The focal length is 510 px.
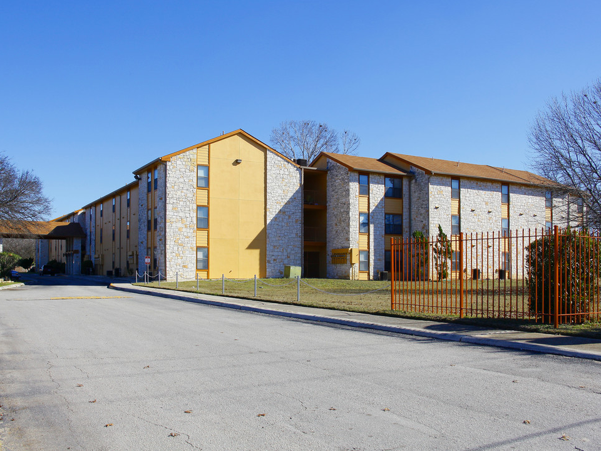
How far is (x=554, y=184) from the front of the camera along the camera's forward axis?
91.2ft

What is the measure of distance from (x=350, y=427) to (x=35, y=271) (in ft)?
266

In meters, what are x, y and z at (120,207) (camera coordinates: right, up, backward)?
(-17.05, 1.69, -48.33)

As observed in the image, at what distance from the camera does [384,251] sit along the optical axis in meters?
40.1

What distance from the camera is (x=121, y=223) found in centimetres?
4737

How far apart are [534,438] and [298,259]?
3639 cm

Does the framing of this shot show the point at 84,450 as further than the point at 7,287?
No

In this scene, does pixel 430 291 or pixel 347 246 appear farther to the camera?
pixel 347 246

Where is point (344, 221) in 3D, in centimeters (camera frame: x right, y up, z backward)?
(337, 31, -3929)

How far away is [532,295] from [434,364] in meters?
5.07

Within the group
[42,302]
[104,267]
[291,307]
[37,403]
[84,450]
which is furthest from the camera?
[104,267]

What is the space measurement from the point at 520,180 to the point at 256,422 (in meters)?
45.3

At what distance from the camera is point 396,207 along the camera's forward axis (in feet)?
135

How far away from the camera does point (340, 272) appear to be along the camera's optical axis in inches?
1548

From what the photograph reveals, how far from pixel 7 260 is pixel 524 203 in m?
42.7

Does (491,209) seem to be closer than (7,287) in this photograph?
No

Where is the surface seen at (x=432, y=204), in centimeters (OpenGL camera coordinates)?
(1022, 162, -3984)

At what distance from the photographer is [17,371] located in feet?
24.8

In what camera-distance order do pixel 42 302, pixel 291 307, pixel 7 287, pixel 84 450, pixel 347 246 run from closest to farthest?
pixel 84 450, pixel 291 307, pixel 42 302, pixel 7 287, pixel 347 246

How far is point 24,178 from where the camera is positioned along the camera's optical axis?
1420 inches

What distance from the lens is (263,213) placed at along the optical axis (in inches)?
1578

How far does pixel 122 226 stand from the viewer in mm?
47151

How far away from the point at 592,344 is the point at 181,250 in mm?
30519
